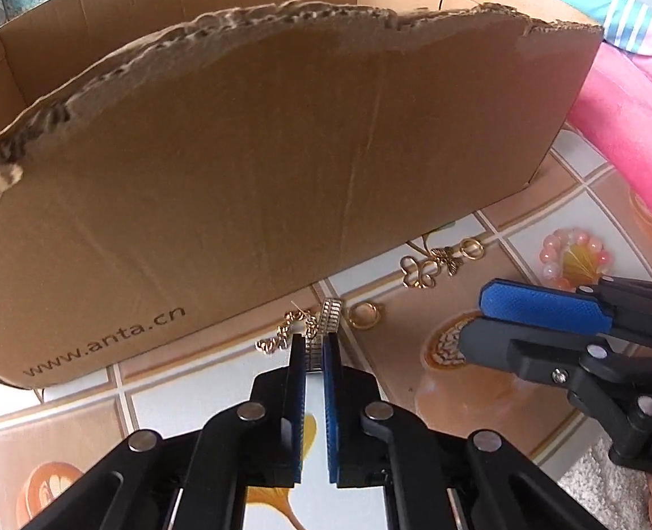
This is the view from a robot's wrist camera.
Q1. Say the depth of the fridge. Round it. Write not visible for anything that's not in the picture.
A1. not visible

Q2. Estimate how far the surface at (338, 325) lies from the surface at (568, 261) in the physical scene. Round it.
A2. About 13 centimeters.

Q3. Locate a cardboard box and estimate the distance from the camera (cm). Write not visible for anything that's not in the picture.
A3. (228, 171), 8 centimeters

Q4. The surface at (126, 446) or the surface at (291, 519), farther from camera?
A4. The surface at (291, 519).

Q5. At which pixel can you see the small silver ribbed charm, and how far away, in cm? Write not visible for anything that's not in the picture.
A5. (327, 314), 14 centimeters

